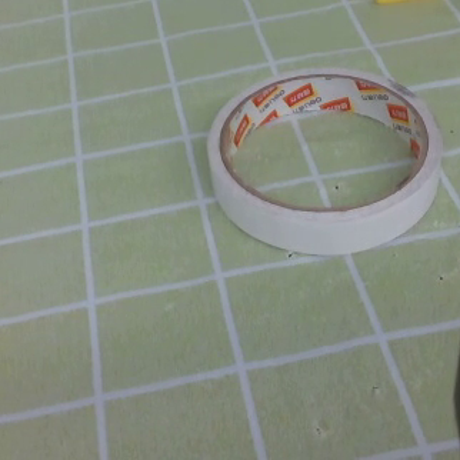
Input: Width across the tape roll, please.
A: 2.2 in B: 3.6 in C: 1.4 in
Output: B
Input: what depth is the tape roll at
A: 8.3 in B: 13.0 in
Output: B
